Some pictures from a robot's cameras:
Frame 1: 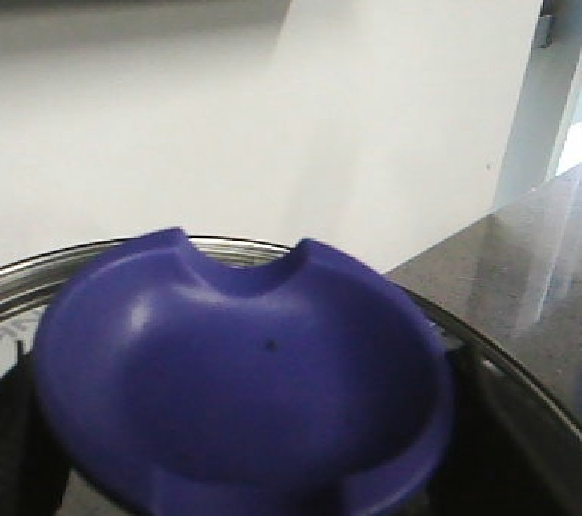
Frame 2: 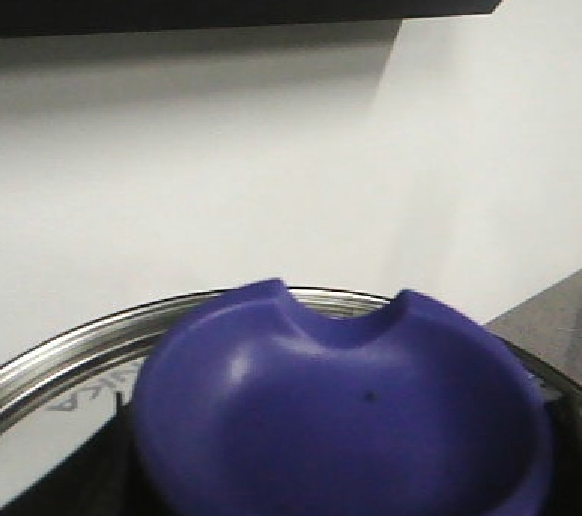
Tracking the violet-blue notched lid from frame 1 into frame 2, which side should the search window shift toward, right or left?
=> Right.
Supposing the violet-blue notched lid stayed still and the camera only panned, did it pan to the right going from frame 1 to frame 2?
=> No.
